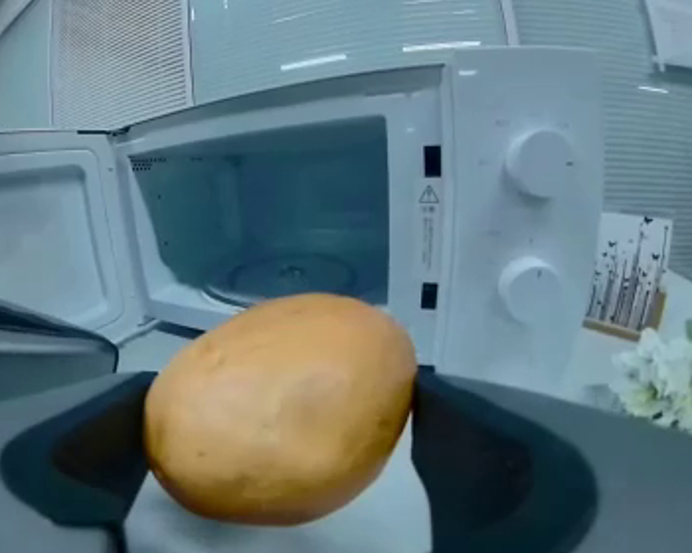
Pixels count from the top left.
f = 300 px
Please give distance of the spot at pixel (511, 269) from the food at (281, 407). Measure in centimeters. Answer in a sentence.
The distance of the spot at pixel (511, 269) from the food at (281, 407) is about 17.1 cm.
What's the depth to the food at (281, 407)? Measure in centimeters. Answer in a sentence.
The z-distance from the camera to the food at (281, 407) is 6.1 cm.
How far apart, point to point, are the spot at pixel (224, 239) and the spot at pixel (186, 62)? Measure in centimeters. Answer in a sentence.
Between the spot at pixel (224, 239) and the spot at pixel (186, 62), the distance is 87.9 cm.
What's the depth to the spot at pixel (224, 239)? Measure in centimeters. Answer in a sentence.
The spot at pixel (224, 239) has a depth from the camera of 48.4 cm.
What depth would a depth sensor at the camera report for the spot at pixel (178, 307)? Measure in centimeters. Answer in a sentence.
Seen from the camera, the spot at pixel (178, 307) lies at a depth of 30.7 cm.
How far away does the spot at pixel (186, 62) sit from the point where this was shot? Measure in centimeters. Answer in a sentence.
Seen from the camera, the spot at pixel (186, 62) lies at a depth of 82.2 cm.
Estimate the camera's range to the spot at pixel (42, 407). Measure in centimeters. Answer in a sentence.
The camera sees the spot at pixel (42, 407) at a depth of 4.1 cm.
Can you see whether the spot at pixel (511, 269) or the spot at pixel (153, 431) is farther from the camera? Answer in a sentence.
Of the spot at pixel (511, 269) and the spot at pixel (153, 431), the more remote from the camera is the spot at pixel (511, 269).
